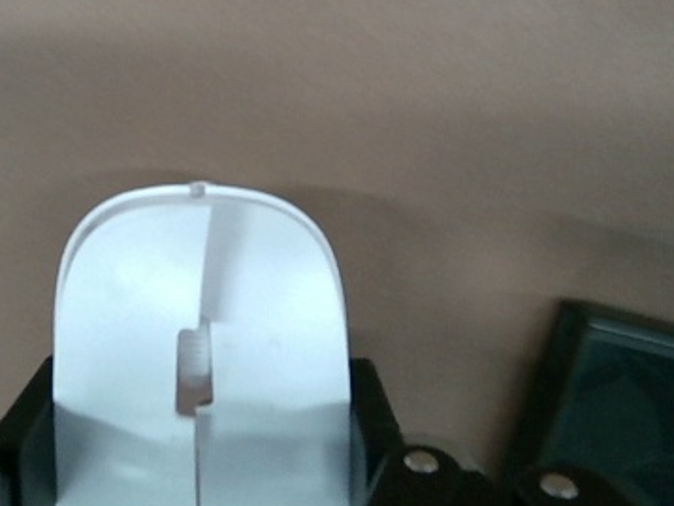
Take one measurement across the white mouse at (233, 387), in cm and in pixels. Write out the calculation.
Actual size ≈ 5.3 cm
Edges: (53, 390), (349, 386)
Size in the image = √((349 - 53)² + (390 - 386)²) = 296 px
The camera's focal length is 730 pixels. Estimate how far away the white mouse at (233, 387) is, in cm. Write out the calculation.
Depth = focal length · actual size / size in the image = 730 · 5.3 / 296 = 13.1 cm
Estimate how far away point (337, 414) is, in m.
0.131
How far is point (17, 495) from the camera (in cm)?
12.0
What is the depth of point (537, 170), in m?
0.166
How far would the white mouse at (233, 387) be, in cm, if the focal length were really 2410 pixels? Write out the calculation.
Depth = focal length · actual size / size in the image = 2410 · 5.3 / 296 = 43.2 cm
